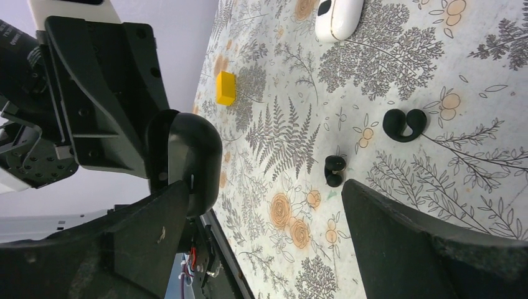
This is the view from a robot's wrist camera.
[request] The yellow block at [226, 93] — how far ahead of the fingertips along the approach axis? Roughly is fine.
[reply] about 28 cm
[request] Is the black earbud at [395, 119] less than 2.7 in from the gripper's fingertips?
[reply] no
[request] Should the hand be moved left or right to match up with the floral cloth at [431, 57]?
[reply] right
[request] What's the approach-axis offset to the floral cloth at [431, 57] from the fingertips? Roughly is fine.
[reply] about 8 cm
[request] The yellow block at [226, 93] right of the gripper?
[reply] no
